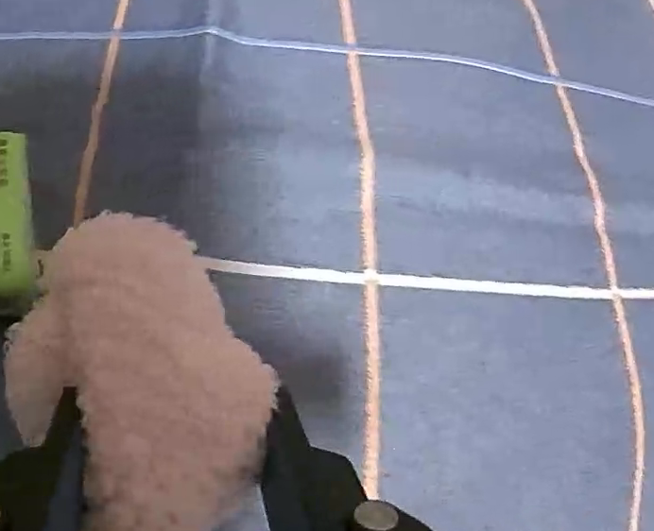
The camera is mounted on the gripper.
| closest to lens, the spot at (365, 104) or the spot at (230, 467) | the spot at (230, 467) |
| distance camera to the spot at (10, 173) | 13.9 cm |
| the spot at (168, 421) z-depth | 9.8 cm |
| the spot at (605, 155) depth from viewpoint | 21.1 cm |
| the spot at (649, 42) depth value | 25.1 cm |
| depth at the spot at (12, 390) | 11.7 cm |
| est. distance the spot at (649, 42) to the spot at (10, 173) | 29.3 cm |
